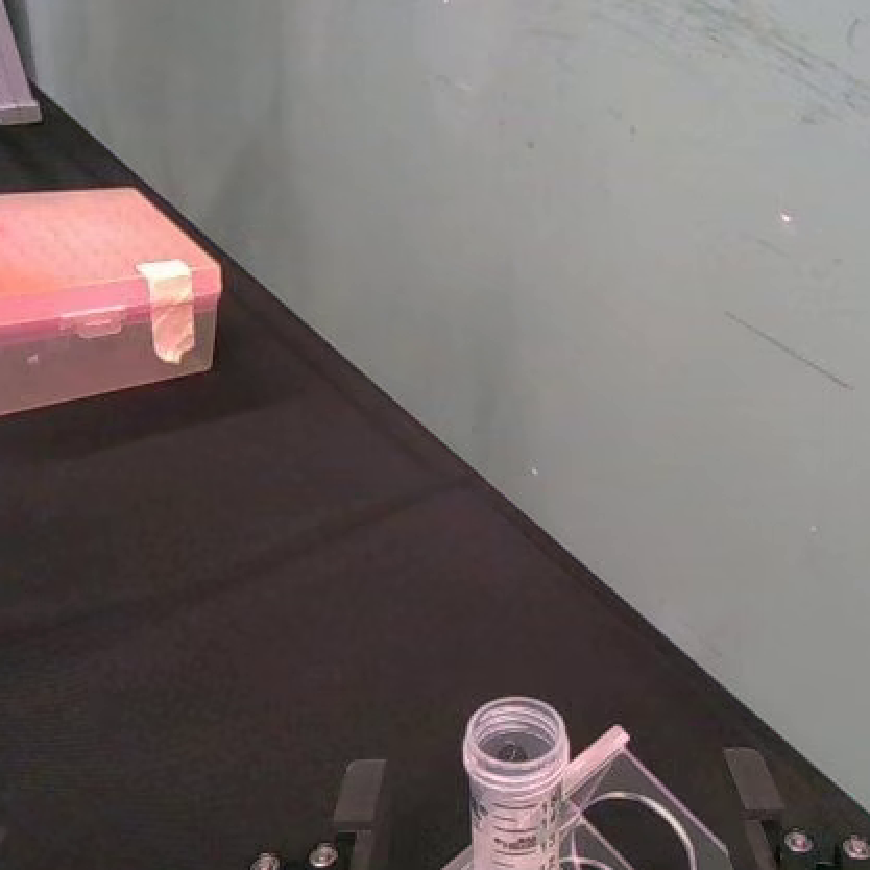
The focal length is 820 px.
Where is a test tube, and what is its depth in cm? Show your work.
Pixel: (514, 747)
Endpoints: (472, 827), (558, 827)
Size in the image = 558 - 472 = 86 px
Real size ≈ 1.5 cm
Distance from the camera = focal length · real size / size in the image = 820 · 1.5 / 86 = 14.3 cm
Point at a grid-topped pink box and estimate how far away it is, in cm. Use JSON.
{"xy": [17, 299], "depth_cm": 30.5}
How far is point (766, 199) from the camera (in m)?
0.602
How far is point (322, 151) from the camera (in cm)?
92.0
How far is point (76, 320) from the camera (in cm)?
32.1
